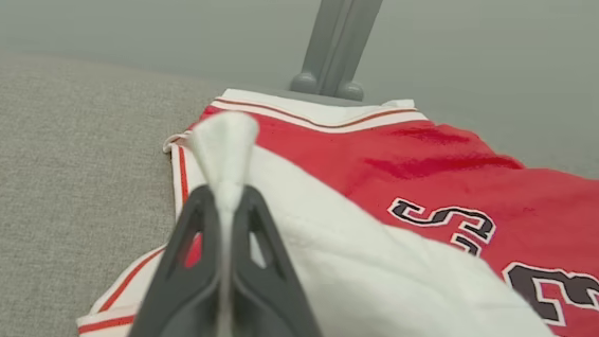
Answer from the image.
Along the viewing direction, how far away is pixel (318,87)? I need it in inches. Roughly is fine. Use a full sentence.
From where the picture was taken, pixel (318,87) is about 31 inches away.
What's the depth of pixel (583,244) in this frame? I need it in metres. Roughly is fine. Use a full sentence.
Along the camera's viewing axis, pixel (583,244) is 0.36 metres out.
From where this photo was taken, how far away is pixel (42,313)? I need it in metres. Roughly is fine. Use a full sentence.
The distance from the camera to pixel (42,313) is 0.22 metres.
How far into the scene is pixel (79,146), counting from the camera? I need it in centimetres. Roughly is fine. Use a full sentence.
Measured from the camera, pixel (79,146) is 31 centimetres away.
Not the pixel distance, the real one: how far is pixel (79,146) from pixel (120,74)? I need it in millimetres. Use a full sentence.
A straight line from pixel (79,146) to pixel (120,74) would be 118 millimetres long.
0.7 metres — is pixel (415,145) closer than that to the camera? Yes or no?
yes
